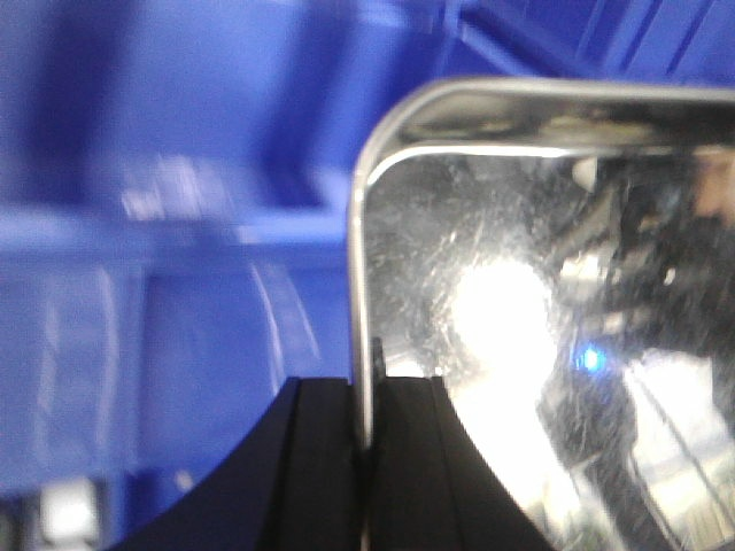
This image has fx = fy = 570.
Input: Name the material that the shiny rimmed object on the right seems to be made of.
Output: Shiny metal
Input: How far off is pixel x=572, y=451 from whoever took this picture in centimeters? Roughly is fine. Tell me briefly.
Output: Depth: 16cm.
Input: how far away is the silver tray at x=517, y=323 from the camera in this shot
[centimeters] Roughly is fine. Tell me briefly.
Output: Somewhere near 16cm.
Input: Quick check: how far is the silver tray at x=517, y=323 from pixel x=705, y=30 in centimeters? Roughly is fine. Tell me briefly.
Output: ~59cm
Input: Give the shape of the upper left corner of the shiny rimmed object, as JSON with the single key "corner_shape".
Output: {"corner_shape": "rounded"}
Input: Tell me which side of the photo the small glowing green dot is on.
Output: The small glowing dot is blue, not green, and it is on the right side.
